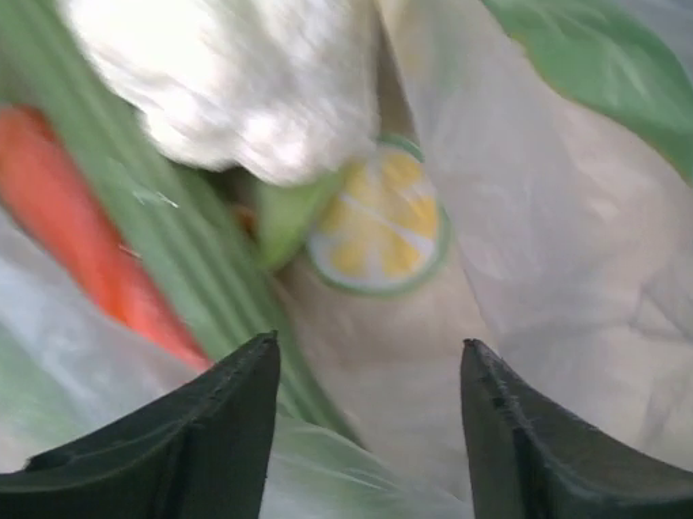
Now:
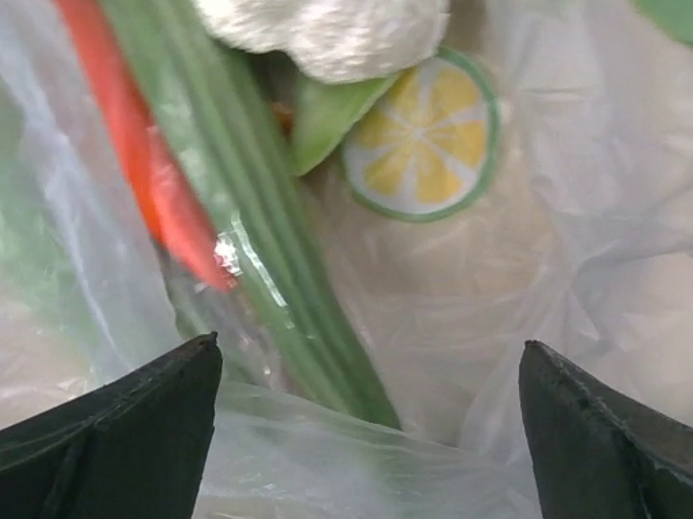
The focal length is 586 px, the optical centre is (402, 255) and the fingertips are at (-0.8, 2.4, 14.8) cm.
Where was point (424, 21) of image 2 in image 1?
[354, 121]
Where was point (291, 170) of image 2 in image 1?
[259, 269]
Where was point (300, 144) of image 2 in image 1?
[265, 241]
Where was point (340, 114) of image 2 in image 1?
[298, 211]
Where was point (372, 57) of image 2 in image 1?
[315, 159]
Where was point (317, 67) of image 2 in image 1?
[268, 173]
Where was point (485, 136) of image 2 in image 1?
[436, 207]
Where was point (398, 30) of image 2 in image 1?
[332, 132]
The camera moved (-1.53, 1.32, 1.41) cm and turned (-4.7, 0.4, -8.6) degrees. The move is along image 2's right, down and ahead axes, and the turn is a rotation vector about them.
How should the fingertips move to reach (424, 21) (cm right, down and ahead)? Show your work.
Match in image 1: (354, 121)
Lens distortion: small
Without the rotation = (354, 121) rotated by (4.7, -0.4, 8.6) degrees = (373, 63)
Shift in x = 373 - 424 = -51 px
Pixels from centre = 373 - 402 = -29 px
Depth = (focal length * move right - pixels from centre * move ahead) / shift = (586 * (-1.53) - (-29) * 1.41) / (-51) = (-896.58 - (-40.89)) / (-51) = -855.69 / (-51) = 16.8 cm
Right of the camera = (x - centre x) * depth / focal length = (424 - 402) * 16.8 / 586 = 0.6 cm
Down from the camera = (y - centre y) * depth / focal length = (21 - 255) * 16.8 / 586 = -6.7 cm
From the fingertips = (right, down, depth) - fingertips = (0.6, -6.7, 16.8) - (-0.8, 2.4, 14.8) = (1.4, -9.1, 2.0) cm
Between the fingers? no
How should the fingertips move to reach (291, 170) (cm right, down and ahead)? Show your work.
Match in image 1: (259, 269)
Lens distortion: small
Without the rotation = (259, 269) rotated by (4.7, -0.4, 8.6) degrees = (257, 199)
Shift in x = 257 - 291 = -34 px
Pixels from centre = 257 - 402 = -145 px
Depth = (focal length * move right - pixels from centre * move ahead) / shift = (586 * (-1.53) - (-145) * 1.41) / (-34) = (-896.58 - (-204.45)) / (-34) = -692.13 / (-34) = 20.4 cm
Right of the camera = (x - centre x) * depth / focal length = (291 - 402) * 20.4 / 586 = -3.9 cm
Down from the camera = (y - centre y) * depth / focal length = (170 - 255) * 20.4 / 586 = -3.0 cm
From the fingertips = (right, down, depth) - fingertips = (-3.9, -3.0, 20.4) - (-0.8, 2.4, 14.8) = (-3.1, -5.4, 5.6) cm
Between the fingers? no
